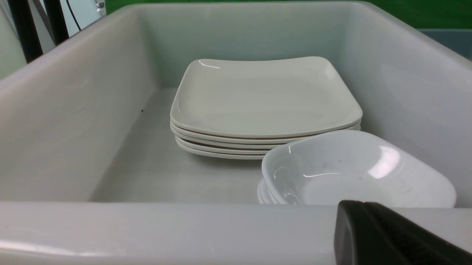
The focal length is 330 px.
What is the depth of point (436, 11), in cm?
60.0
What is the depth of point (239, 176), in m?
0.374
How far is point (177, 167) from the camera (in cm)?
38.9
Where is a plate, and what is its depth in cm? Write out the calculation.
Position in the image: (281, 98)
Endpoints: (174, 100), (352, 96)
Size in the image = sqrt((352 - 174)^2 + (100 - 96)^2) = 178 px
Real size ≈ 23.2 cm
Depth = focal length * real size / size in the image = 330 * 23.2 / 178 = 43.0 cm
